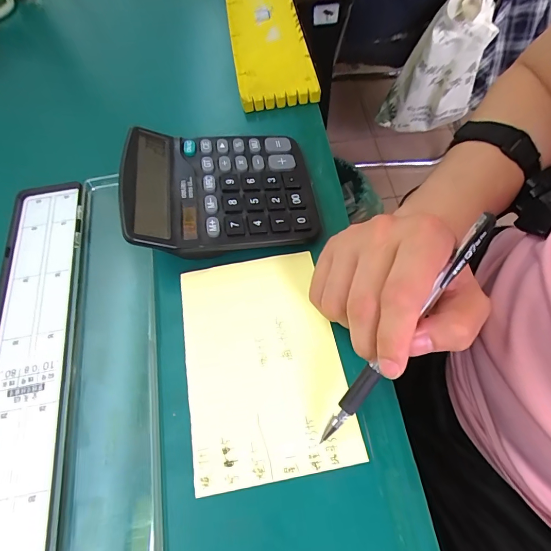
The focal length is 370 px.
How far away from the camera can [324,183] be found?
1.065 ft

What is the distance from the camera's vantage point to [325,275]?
234mm

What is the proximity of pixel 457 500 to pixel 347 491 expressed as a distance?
196 millimetres

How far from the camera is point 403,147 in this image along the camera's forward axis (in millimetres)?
1404

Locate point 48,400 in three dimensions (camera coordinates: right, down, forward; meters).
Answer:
(-0.146, 0.081, 0.235)

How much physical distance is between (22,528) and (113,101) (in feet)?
2.509

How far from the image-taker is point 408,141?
1.398 meters

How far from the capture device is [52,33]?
1.874 feet

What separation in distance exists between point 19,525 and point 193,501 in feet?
0.314

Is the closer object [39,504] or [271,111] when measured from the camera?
[39,504]

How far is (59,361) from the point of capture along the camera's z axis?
24.9 centimetres

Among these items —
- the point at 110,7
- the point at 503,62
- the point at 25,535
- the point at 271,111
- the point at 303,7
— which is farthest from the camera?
the point at 503,62

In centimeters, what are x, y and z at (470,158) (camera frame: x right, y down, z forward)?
(16.0, -9.6, 30.1)

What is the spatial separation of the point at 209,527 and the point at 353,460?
89mm

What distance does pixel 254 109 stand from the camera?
371 millimetres

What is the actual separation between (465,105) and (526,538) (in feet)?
3.634

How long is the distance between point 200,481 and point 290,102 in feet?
1.107

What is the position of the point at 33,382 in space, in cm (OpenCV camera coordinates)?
(-16.0, 7.0, 24.2)

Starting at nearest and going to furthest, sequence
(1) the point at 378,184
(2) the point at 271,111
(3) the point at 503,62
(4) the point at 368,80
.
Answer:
(2) the point at 271,111 < (3) the point at 503,62 < (1) the point at 378,184 < (4) the point at 368,80

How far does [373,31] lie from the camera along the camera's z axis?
36.62 inches

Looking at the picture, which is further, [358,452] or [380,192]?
[380,192]

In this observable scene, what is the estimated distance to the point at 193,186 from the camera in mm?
287

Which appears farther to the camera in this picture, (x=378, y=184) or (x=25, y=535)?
(x=378, y=184)
